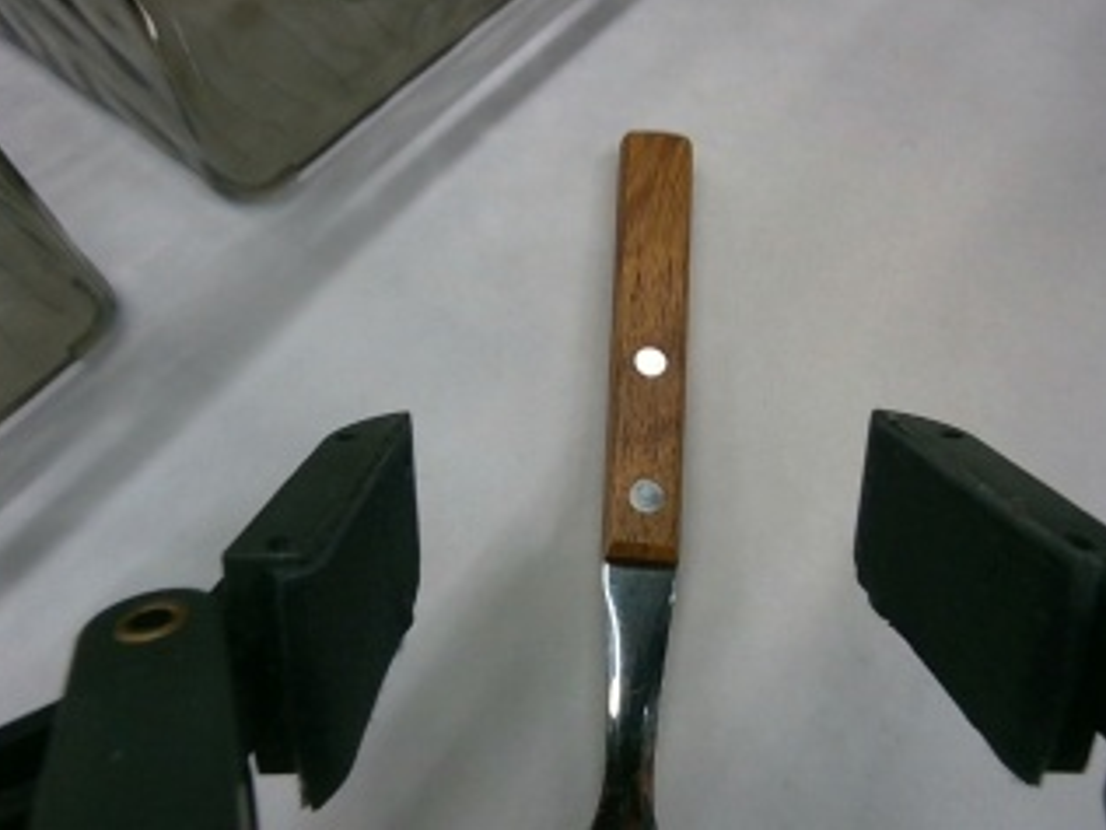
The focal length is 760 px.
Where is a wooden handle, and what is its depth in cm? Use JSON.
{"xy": [645, 348], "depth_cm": 14.6}
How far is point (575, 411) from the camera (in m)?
0.15
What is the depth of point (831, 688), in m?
0.13
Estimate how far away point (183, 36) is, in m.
0.13
